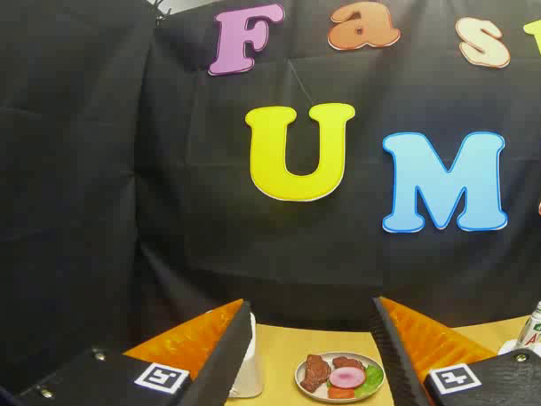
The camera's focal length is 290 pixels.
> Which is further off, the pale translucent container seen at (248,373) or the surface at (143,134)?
The surface at (143,134)
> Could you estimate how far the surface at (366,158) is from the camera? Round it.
73 cm
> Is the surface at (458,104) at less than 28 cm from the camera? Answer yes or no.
No
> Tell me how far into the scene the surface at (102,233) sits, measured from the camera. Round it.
78 cm
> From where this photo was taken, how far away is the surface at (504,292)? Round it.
66 cm
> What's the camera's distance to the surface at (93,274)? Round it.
74 cm
